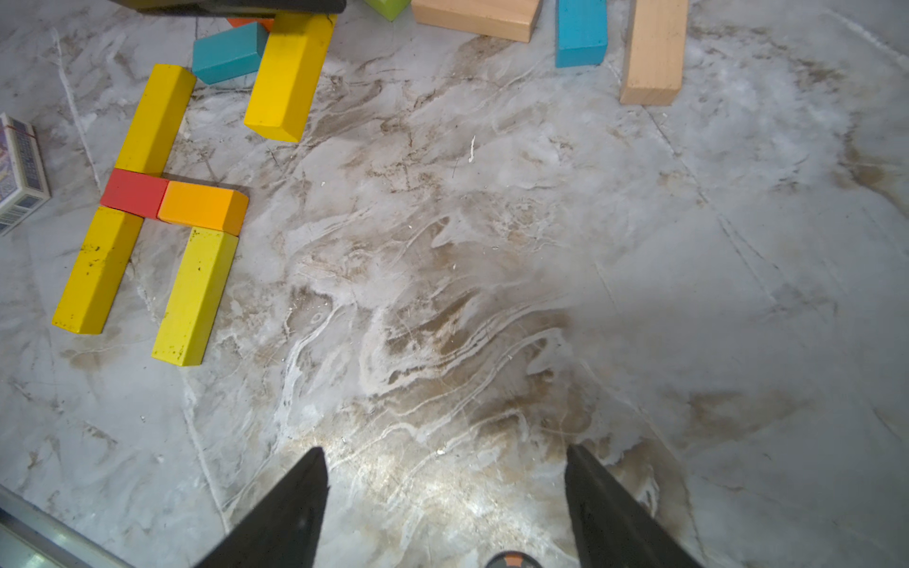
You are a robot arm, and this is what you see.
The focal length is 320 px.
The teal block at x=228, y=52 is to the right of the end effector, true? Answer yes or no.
no
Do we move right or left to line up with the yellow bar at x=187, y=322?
The answer is left.
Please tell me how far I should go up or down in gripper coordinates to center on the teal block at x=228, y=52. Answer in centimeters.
It's 12.8 centimeters up.
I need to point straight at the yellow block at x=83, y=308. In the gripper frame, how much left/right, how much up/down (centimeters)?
It's 27.3 centimeters left and 3.4 centimeters down.
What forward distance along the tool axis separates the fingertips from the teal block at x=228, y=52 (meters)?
0.240 meters forward.
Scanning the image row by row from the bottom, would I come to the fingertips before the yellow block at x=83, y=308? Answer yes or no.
Yes.
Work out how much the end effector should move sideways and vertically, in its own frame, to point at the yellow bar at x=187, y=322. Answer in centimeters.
It's 17.9 centimeters left and 3.2 centimeters down in the gripper's frame.
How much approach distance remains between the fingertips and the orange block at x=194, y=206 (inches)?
6.6 inches along the approach axis.
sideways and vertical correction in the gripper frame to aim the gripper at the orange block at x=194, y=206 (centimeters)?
You'd move 18.7 centimeters left and 3.1 centimeters up.
